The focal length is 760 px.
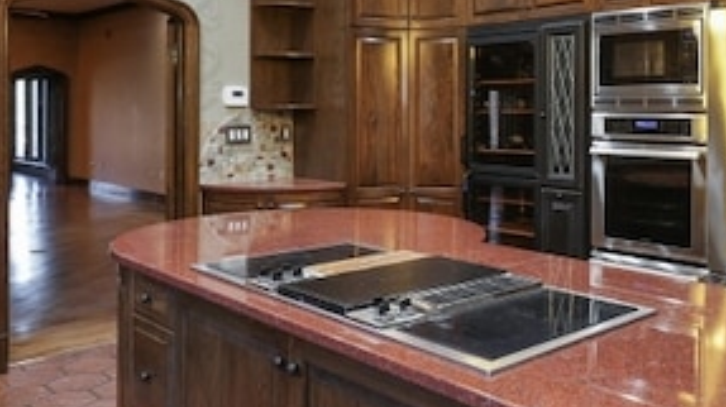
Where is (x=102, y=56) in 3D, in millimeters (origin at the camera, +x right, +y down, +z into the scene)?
(-3781, -2236, 12068)

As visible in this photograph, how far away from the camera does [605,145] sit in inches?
148

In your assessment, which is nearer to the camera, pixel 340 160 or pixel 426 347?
pixel 426 347

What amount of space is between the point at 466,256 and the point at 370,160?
8.65ft

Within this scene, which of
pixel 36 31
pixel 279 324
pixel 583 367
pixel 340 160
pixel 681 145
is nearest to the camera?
pixel 583 367

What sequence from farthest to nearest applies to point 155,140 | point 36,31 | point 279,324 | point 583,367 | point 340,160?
point 36,31
point 155,140
point 340,160
point 279,324
point 583,367

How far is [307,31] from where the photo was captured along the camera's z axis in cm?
539

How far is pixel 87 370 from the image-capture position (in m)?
4.44

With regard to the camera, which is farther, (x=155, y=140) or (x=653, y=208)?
(x=155, y=140)

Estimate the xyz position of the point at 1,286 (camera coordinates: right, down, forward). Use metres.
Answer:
(-1.85, 0.41, 4.53)

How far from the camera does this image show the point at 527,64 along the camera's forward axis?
4.30 metres

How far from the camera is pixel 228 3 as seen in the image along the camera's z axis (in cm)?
516

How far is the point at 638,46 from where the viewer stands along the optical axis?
3584mm

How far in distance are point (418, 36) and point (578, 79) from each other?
130 cm

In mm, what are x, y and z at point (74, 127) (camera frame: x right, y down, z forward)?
(-4447, -1270, 13063)

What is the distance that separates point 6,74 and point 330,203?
1911 mm

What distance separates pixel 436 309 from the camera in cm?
172

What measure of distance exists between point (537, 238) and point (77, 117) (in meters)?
10.4

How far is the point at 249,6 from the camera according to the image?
5.21 m

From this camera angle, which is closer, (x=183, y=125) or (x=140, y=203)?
(x=183, y=125)

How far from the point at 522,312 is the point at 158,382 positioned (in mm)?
1215

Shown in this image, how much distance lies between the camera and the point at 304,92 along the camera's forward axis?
5.43 metres

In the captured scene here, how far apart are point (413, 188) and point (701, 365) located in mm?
3642
